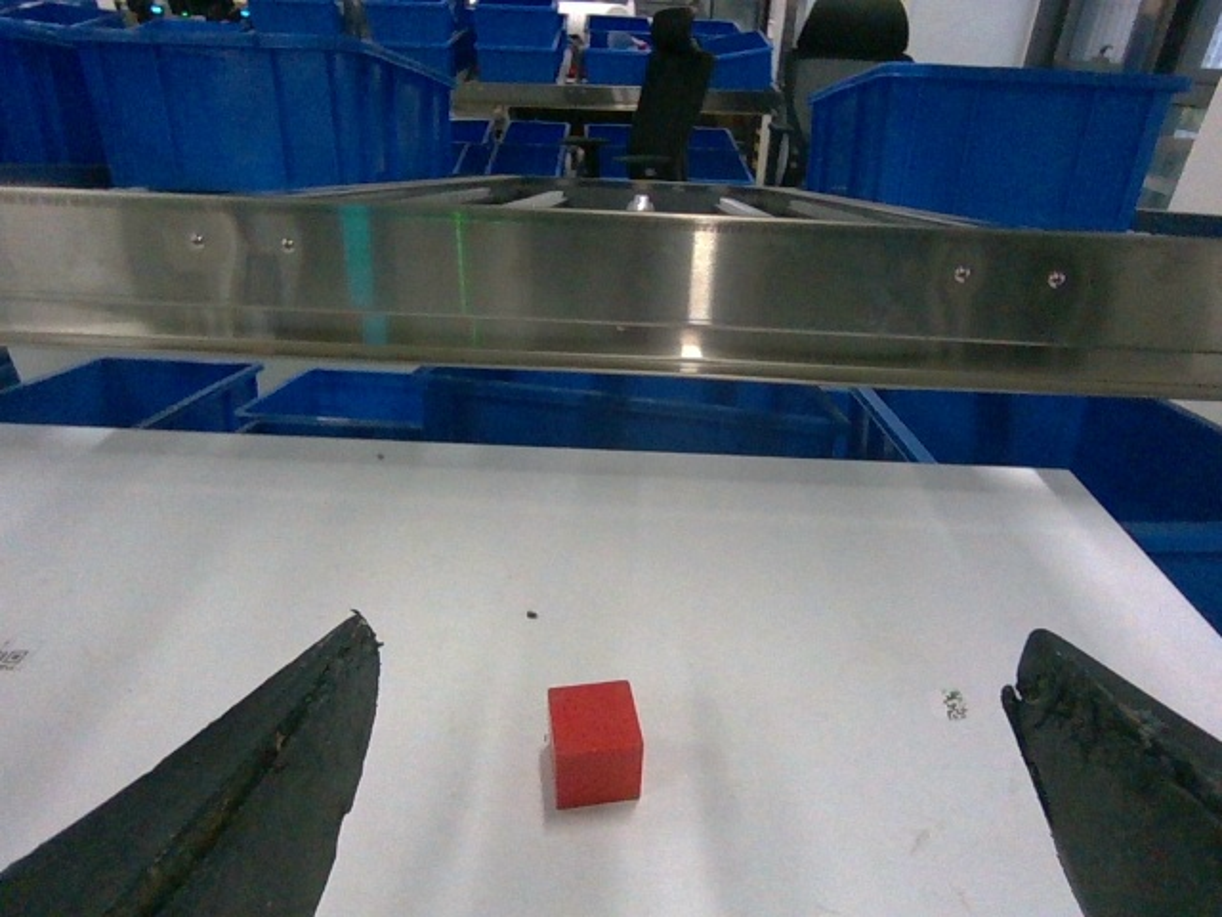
Query: The magnetic block — how wide is it in reality?
[A] 6.3 cm
[B] 3.6 cm
[C] 2.0 cm
Result: [B]
Query: From the camera, how far is the white tabletop?
[A] 14.2 cm
[B] 25.9 cm
[C] 85.7 cm
[D] 47.1 cm
Result: [D]
Query: Could you estimate how far the magnetic block is from the camera?
[A] 29.9 cm
[B] 19.1 cm
Result: [A]
